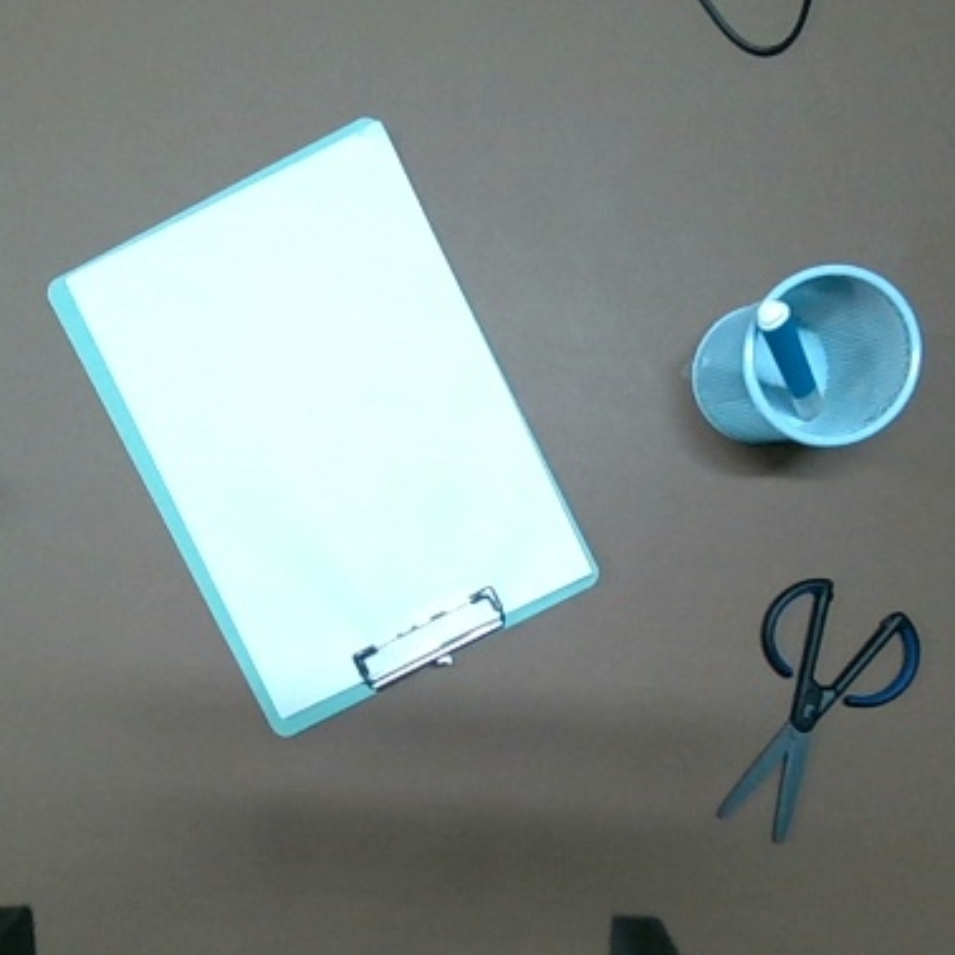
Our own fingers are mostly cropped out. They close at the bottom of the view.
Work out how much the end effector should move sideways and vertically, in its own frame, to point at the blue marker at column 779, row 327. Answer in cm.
20.6 centimetres right and 14.9 centimetres up.
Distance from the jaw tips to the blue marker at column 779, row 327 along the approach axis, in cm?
About 34.1 centimetres.
